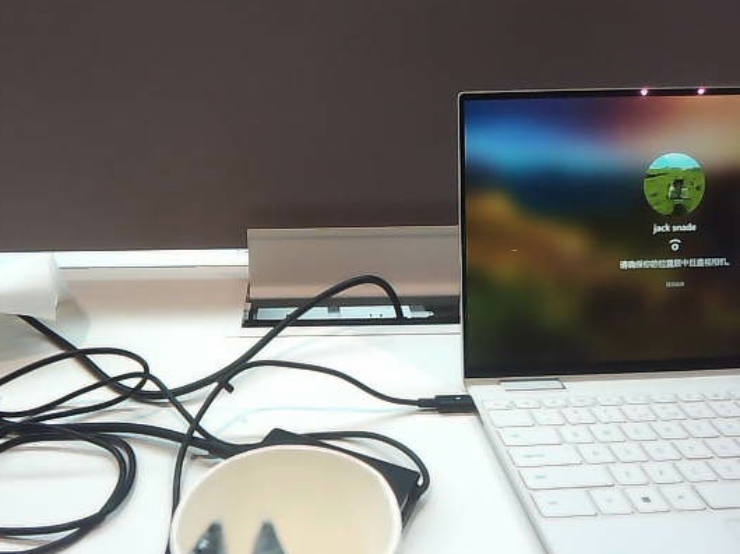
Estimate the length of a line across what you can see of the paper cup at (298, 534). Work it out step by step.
True size ~ 7.2 cm
Opposite edges: (170, 531), (399, 538)
Size in pixels = sqrt((399 - 170)**2 + (538 - 531)**2) = 229 px
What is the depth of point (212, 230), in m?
0.62
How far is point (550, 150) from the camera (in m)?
0.43
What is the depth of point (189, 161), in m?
0.59
